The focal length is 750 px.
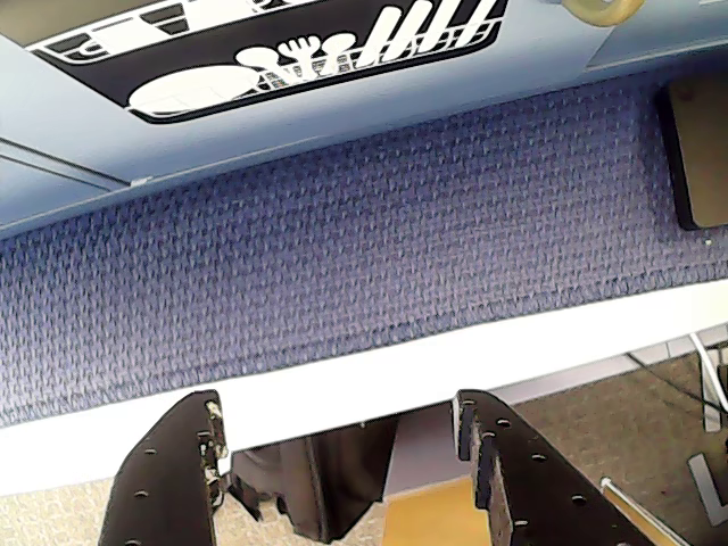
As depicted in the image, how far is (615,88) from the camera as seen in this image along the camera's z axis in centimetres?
38.5

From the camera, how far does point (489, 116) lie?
1.277 ft

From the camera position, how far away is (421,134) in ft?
1.280
